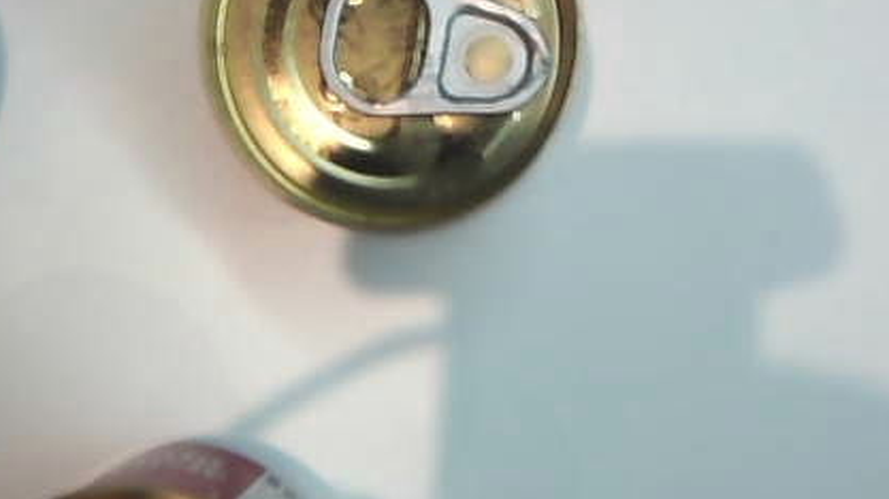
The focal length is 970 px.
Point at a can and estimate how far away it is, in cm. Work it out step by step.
Pixel: (391, 7)
Endpoints: (205, 35), (576, 35)
Size in pixels = 576 - 205 = 371 px
Actual size ~ 5.4 cm
Distance from the camera = focal length * actual size / size in pixels = 970 * 5.4 / 371 = 14.1 cm
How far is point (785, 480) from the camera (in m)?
0.176
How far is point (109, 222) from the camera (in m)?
0.181
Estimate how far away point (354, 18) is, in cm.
14.1
